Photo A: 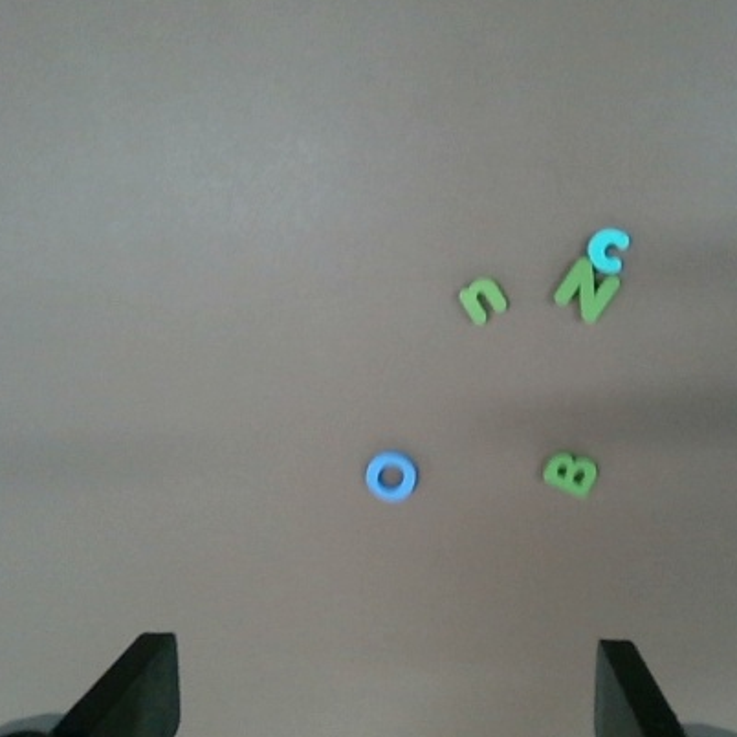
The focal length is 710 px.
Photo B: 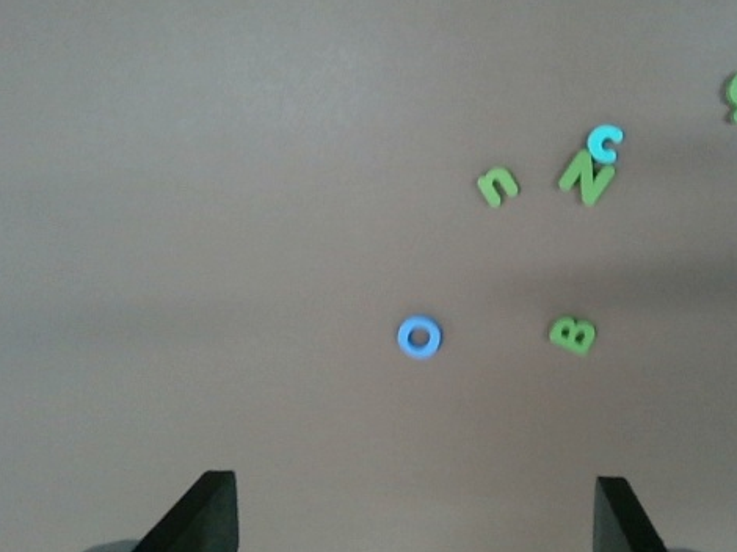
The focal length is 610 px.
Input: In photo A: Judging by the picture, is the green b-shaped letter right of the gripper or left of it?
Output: right
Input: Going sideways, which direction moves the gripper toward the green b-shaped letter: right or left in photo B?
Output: right
